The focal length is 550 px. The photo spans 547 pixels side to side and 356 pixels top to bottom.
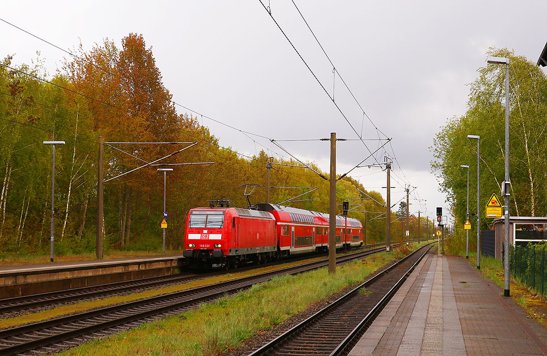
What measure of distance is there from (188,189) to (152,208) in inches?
208

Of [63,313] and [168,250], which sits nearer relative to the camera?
[63,313]

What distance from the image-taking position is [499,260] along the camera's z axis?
3562 centimetres

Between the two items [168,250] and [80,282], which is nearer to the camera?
[80,282]

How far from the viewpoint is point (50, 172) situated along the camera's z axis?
114 feet

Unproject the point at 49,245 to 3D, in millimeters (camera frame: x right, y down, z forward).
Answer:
(-14576, 4398, 35938)

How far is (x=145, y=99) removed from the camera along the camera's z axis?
151 feet

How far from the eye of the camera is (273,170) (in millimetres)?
75688

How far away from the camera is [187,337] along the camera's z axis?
1145 cm

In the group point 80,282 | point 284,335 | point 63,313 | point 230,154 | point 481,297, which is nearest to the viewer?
point 284,335

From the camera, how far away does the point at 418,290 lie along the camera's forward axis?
68.4ft

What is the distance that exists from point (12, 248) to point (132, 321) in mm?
21493

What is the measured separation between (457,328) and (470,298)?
20.8ft

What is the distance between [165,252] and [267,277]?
702 inches

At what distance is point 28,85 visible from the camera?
37.4 meters

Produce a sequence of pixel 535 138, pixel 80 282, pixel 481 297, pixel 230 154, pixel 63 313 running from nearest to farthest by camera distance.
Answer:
pixel 63 313 → pixel 481 297 → pixel 80 282 → pixel 535 138 → pixel 230 154

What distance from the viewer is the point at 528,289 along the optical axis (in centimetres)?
2078

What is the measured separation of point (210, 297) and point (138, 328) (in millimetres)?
6009

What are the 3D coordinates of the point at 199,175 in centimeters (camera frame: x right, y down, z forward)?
(-674, -23, 5066)

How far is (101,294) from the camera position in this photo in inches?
756

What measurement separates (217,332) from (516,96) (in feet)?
115

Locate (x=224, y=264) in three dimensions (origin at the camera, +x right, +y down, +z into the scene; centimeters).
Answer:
(-272, 481, 3058)

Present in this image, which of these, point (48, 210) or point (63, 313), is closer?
point (63, 313)
